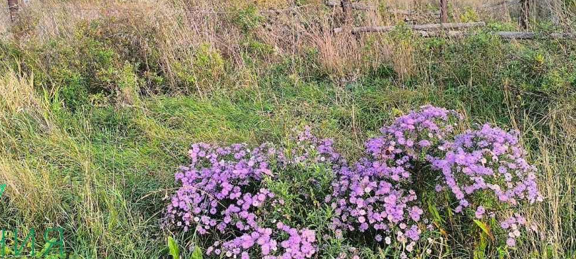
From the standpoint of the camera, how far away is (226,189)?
2.35 metres

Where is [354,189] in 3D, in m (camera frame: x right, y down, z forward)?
(0.28, 0.26, 2.21)

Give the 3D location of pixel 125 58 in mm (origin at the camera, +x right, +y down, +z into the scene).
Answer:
(-1694, -745, 5148)

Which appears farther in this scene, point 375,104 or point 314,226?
point 375,104

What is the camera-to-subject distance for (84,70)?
4.73 metres

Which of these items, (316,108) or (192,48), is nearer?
(316,108)

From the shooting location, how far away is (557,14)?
17.9 feet

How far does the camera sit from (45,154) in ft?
11.0

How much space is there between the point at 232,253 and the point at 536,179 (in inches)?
60.5

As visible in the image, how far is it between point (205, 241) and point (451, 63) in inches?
119

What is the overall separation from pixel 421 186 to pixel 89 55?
3.63m

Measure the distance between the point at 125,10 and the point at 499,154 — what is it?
177 inches

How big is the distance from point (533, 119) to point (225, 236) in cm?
226

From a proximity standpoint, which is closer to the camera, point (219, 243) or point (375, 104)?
point (219, 243)

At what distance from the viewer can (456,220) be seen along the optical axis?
2.31 meters

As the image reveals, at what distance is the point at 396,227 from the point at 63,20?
18.1 feet

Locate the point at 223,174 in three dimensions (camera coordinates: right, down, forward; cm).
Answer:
(-31, 21, 245)

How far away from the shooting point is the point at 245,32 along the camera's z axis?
597 centimetres

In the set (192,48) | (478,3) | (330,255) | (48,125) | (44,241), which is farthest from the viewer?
(478,3)

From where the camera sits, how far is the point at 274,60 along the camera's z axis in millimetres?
5685

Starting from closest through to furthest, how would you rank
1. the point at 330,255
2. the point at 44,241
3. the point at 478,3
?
the point at 330,255
the point at 44,241
the point at 478,3

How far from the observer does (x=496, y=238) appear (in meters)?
2.20

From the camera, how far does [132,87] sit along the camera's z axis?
4.46 meters
